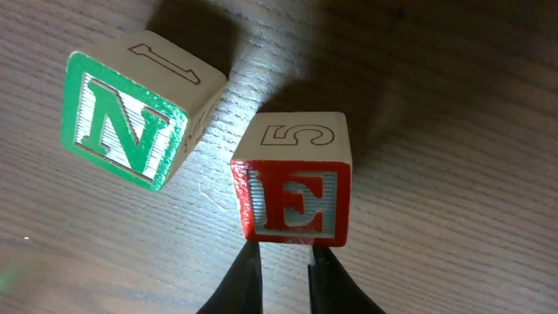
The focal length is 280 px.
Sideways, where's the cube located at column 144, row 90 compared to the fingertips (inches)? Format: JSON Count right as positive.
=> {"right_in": -1.2}
